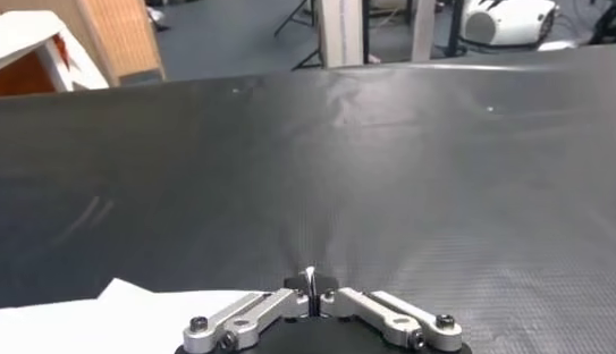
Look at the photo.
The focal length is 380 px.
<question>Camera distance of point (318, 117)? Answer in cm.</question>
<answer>around 39.7 cm</answer>
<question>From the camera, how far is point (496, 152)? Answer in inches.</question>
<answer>around 12.7 in</answer>
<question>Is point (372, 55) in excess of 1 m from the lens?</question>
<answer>yes</answer>
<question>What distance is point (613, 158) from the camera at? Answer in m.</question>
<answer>around 0.305 m</answer>
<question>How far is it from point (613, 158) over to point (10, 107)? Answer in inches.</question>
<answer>around 27.0 in</answer>
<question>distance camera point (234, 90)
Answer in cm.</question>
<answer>around 46.8 cm</answer>
